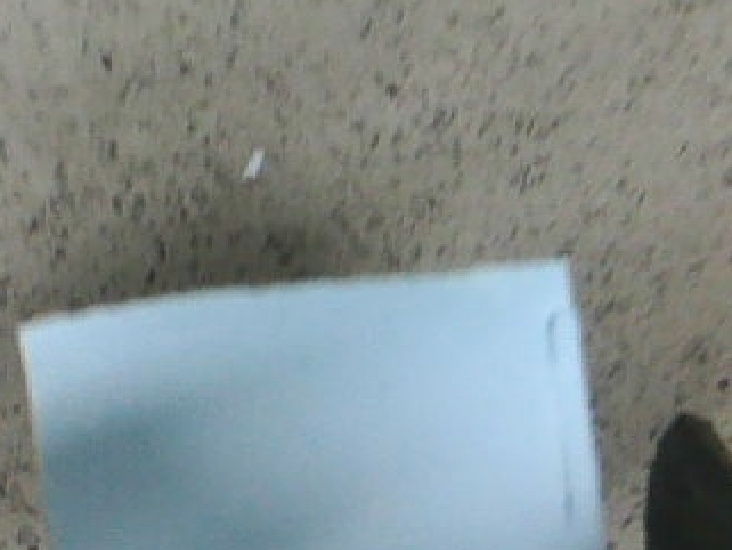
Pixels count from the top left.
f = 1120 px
depth of the spot at (179,484)
I need it in cm. ~11.2 centimeters
Distance to the spot at (630,313) exceeds distance to the spot at (224,430) by how much in cm? ~13.2 centimeters
How far back from the lens is the spot at (717,154) in cm? ~25.2 centimeters
Estimate the camera's range to the spot at (587,316). I need it in cm. ~24.4 centimeters
